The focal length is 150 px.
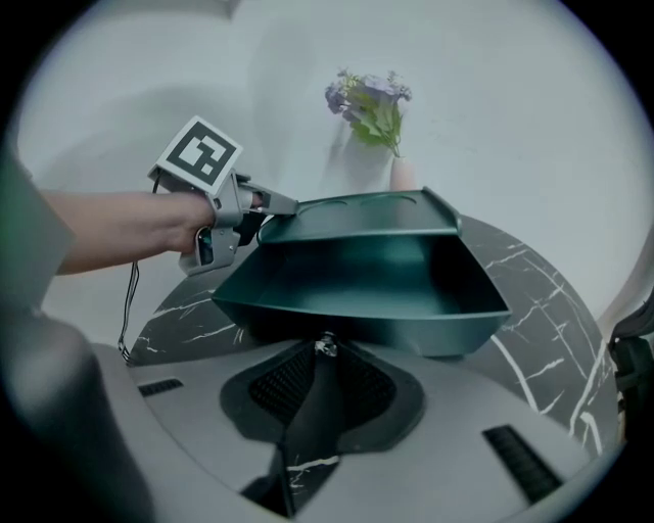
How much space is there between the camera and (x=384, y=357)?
73 mm

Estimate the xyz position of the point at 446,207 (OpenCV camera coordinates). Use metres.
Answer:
(0.136, -0.062, 0.149)

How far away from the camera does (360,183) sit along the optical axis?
0.413 metres

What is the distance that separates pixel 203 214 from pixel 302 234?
0.113 metres

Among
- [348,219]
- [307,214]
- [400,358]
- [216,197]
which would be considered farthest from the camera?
[307,214]

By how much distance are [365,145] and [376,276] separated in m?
0.358

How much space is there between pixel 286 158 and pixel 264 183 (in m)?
0.157

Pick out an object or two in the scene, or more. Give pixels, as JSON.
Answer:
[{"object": "small metal knob", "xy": [324, 345]}]

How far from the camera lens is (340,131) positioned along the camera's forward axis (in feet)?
1.121

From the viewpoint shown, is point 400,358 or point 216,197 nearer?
point 400,358

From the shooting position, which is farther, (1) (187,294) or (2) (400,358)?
(1) (187,294)

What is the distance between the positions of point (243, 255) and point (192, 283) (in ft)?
0.462

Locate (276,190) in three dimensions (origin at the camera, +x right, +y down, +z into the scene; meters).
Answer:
(-0.203, -0.275, 0.554)

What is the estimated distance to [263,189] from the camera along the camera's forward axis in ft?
0.587

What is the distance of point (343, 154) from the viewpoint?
380 mm

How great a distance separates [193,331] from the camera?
0.178 metres

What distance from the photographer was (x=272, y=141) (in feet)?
1.418

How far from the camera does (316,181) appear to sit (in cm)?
46.6
